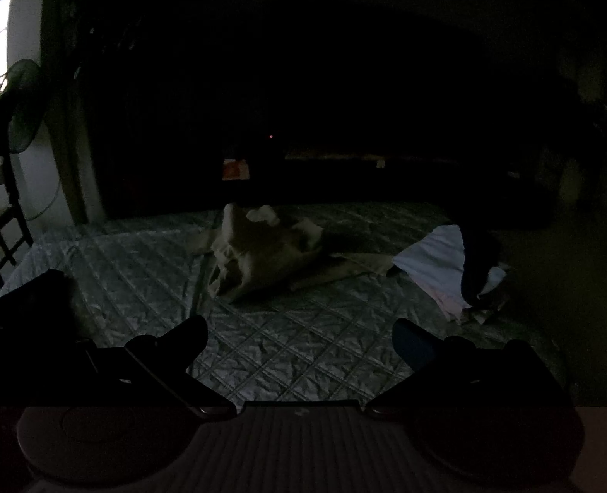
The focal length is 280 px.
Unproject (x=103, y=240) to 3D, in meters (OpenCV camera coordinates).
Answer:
(-0.517, -0.013, 0.604)

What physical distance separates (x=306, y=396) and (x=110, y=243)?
22.88 inches

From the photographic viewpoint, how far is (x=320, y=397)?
33.0 centimetres

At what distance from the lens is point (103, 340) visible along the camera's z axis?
0.339m

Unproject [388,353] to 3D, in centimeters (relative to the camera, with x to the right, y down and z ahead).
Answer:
(12.5, 15.8, 38.8)

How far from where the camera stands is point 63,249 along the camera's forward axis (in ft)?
1.864

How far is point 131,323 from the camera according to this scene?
1.304 ft

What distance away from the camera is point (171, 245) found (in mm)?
590

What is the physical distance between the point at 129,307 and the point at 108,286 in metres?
0.095

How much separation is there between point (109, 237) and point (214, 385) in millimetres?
520

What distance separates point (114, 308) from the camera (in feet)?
1.380

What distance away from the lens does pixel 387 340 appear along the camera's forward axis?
407 mm

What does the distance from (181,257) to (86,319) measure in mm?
237

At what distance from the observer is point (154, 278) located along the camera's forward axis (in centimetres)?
49.7

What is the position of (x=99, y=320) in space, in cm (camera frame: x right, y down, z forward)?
(-35.8, 13.2, 39.4)

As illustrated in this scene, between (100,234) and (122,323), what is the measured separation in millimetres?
372

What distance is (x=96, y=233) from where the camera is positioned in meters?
0.632

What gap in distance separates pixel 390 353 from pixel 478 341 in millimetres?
179
